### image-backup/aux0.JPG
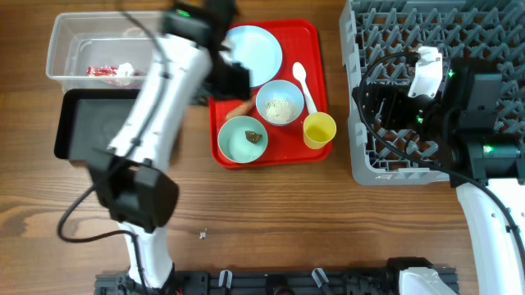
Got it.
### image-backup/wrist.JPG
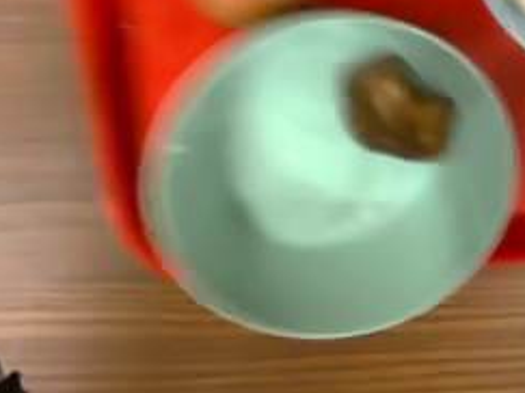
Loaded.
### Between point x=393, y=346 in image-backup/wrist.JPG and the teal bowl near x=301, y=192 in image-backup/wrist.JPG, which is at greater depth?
point x=393, y=346 in image-backup/wrist.JPG

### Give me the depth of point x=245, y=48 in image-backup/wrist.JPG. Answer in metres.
around 0.220 metres

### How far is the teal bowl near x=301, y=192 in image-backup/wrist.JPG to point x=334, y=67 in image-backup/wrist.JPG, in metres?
around 0.056 metres

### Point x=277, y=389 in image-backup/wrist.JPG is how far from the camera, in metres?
around 0.328 metres

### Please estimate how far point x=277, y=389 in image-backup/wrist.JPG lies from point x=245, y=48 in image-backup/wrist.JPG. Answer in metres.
around 0.173 metres

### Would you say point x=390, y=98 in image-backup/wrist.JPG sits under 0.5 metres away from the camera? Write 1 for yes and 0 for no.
1

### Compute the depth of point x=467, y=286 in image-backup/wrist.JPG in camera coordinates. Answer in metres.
around 0.306 metres

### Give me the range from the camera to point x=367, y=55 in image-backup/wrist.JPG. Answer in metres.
around 0.232 metres

